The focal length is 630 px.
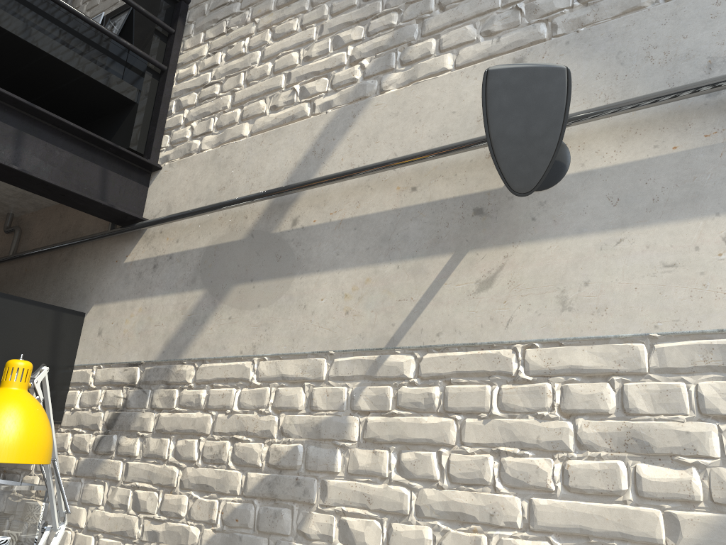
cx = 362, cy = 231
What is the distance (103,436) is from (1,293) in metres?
0.63

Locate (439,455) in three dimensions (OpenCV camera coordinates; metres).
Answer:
(0.18, 0.51, 1.44)

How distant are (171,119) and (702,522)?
2.23 metres

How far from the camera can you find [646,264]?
1.31 meters

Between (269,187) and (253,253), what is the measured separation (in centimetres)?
23

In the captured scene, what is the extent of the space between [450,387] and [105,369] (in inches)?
55.2

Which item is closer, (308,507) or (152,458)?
(308,507)

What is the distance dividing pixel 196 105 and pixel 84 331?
3.23 ft

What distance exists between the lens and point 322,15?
7.24 ft

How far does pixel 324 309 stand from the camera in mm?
1772

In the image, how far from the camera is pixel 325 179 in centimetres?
186

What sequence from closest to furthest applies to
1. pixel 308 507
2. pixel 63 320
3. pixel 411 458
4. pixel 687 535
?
1. pixel 687 535
2. pixel 411 458
3. pixel 308 507
4. pixel 63 320

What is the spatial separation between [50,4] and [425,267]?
1.89 metres

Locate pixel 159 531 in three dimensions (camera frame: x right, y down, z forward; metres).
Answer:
(-0.61, 0.89, 1.86)

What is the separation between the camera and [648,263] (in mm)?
1307

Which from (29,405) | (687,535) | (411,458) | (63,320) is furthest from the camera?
(63,320)

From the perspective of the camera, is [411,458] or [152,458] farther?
[152,458]

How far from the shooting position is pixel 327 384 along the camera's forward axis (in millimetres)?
1689

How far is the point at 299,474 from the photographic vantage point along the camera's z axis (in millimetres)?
1646

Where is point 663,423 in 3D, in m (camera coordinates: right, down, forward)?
(0.57, 0.37, 1.20)

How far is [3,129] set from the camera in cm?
206

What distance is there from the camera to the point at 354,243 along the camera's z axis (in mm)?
1786

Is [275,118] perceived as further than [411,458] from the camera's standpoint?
Yes
